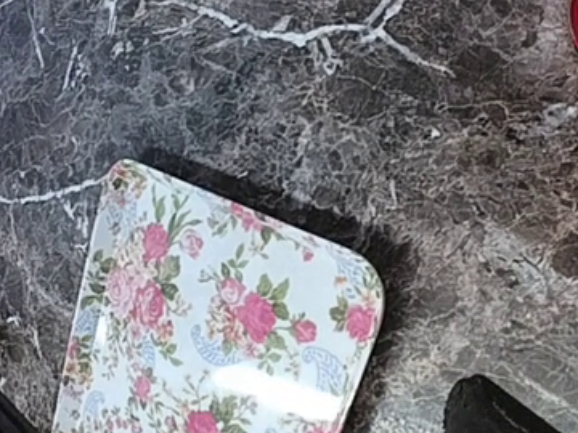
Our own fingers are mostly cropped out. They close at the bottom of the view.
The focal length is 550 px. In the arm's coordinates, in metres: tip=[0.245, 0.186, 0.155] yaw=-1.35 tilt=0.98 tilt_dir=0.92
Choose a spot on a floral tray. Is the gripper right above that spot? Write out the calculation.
Floral tray: pixel (225, 329)
Spot straight below the gripper: (470, 328)
Error right in the image ≈ -0.133 m
Error up in the image ≈ -0.004 m
Image right, in the arm's axes = (cos(yaw), sin(yaw)) = (cos(-1.35), sin(-1.35)) = (0.219, -0.976)
Image up, in the arm's axes = (-sin(yaw), cos(yaw)) = (0.976, 0.219)
Move = error right × image right + error up × image up = -0.133 × (0.219, -0.976) + (-0.004) × (0.976, 0.219) = (-0.033, 0.129) m
Target = tip + move = (0.245, 0.186) + (-0.033, 0.129) = (0.212, 0.315) m
Length of the move = √((-0.033)² + 0.129²) = 0.133 m
Lined up (within 0.02 m)? 0.133 ≥ 0.02, so no
